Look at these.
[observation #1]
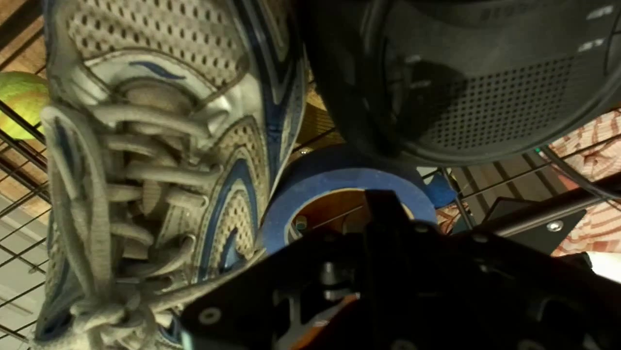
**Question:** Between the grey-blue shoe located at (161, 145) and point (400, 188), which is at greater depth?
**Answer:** point (400, 188)

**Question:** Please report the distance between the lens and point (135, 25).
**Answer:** 0.116 m

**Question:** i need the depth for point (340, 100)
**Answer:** 0.144 m

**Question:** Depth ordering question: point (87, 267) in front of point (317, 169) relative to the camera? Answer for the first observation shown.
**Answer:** yes

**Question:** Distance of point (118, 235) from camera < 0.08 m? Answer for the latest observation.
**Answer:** no

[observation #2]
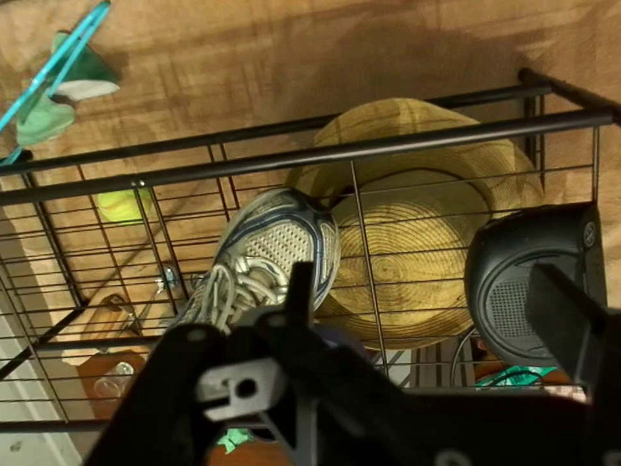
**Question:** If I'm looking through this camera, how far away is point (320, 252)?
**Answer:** 0.382 m

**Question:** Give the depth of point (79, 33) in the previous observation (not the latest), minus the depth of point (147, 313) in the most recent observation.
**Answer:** -0.769 m

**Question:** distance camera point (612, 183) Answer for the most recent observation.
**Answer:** 0.655 m

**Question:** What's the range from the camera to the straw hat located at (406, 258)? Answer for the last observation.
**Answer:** 0.482 m

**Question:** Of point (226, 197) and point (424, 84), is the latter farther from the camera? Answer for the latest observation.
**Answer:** no

